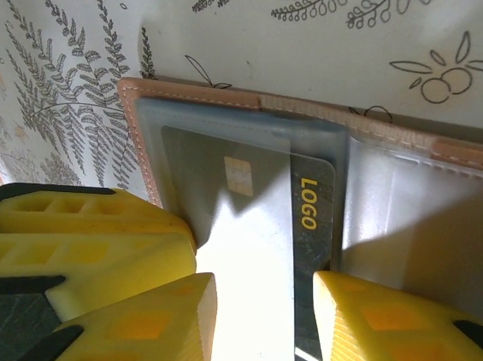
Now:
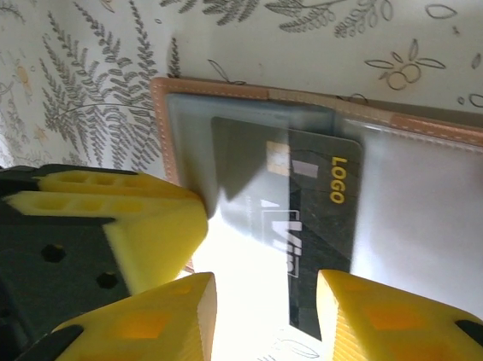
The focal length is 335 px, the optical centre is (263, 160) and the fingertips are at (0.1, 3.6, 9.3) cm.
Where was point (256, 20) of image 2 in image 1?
[240, 5]
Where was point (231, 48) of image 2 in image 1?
[211, 41]
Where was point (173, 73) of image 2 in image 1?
[146, 71]
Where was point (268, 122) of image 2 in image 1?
[265, 141]
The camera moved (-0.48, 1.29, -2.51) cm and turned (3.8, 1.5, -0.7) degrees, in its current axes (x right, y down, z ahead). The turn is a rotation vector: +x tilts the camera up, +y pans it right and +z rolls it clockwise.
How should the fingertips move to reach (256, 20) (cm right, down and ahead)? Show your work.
In image 1: (240, 5)
Lens distortion: small
Corrected for the turn = (240, 5) rotated by (-3.8, -1.5, 0.7) degrees = (234, 31)
Shift in x = 234 − 256 = -22 px
Pixels from centre = 234 − 263 = -29 px
Depth = (focal length × move right − pixels from centre × move ahead) ÷ shift = (335 × (-0.48) − (-29) × (-2.51)) ÷ (-22) = (-160.8 − 72.79) ÷ (-22) = -233.59 ÷ (-22) = 10.6 cm
Right of the camera = (x − centre x) × depth ÷ focal length = (256 − 263) × 10.6 ÷ 335 = -0.2 cm
Down from the camera = (y − centre y) × depth ÷ focal length = (20 − 160) × 10.6 ÷ 335 = -4.4 cm
From the fingertips = (right, down, depth) − fingertips = (-0.2, -4.4, 10.6) − (0.1, 3.6, 9.3) = (-0.3, -8.0, 1.3) cm
Would closing now pinch that exact spot? no
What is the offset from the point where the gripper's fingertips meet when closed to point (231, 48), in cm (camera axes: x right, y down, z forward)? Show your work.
In image 1: (211, 41)
Lens distortion: small
Corrected for the turn = (211, 41) rotated by (-3.8, -1.5, 0.7) degrees = (204, 64)
Shift in x = 204 − 231 = -27 px
Pixels from centre = 204 − 263 = -59 px
Depth = (focal length × move right − pixels from centre × move ahead) ÷ shift = (335 × (-0.48) − (-59) × (-2.51)) ÷ (-27) = (-160.8 − 148.09) ÷ (-27) = -308.89 ÷ (-27) = 11.4 cm
Right of the camera = (x − centre x) × depth ÷ focal length = (231 − 263) × 11.4 ÷ 335 = -1.1 cm
Down from the camera = (y − centre y) × depth ÷ focal length = (48 − 160) × 11.4 ÷ 335 = -3.8 cm
From the fingertips = (right, down, depth) − fingertips = (-1.1, -3.8, 11.4) − (0.1, 3.6, 9.3) = (-1.2, -7.4, 2.1) cm
Would closing now pinch that exact spot? no
